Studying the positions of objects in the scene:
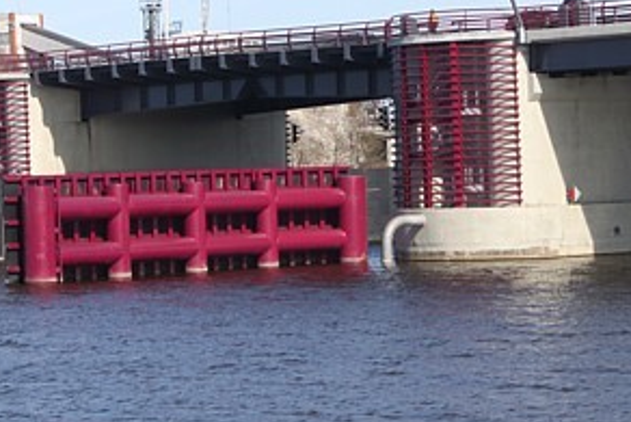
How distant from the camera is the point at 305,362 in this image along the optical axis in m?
47.8

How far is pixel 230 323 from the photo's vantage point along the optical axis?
191 ft

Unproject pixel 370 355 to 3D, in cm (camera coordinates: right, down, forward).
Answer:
(142, 374, 4878)

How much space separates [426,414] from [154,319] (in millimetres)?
23278

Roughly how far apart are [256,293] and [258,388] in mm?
26639

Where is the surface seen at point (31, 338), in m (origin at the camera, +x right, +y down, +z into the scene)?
(-8.42, 3.78, 56.21)

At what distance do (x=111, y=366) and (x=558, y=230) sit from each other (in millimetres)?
35083

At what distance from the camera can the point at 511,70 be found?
78.7m

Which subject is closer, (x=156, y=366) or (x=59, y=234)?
(x=156, y=366)

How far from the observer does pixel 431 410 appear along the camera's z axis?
39419 mm

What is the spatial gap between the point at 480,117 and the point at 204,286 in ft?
45.5

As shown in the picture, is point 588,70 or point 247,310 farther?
point 588,70

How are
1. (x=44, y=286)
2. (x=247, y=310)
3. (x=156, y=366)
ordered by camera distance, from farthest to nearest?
(x=44, y=286) > (x=247, y=310) > (x=156, y=366)

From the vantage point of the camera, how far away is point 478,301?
62.6 metres

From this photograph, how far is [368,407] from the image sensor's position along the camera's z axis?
39.8m

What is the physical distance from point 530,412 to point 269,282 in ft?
123

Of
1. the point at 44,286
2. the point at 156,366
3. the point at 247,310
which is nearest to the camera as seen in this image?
the point at 156,366

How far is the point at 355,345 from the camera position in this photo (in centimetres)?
5122

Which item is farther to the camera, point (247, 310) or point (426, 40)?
point (426, 40)

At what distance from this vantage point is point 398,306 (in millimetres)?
62188

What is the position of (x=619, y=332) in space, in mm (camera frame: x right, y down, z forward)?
(8371, 3337, 51991)

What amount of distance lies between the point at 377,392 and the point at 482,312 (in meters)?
17.2

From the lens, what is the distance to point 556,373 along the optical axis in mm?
44325
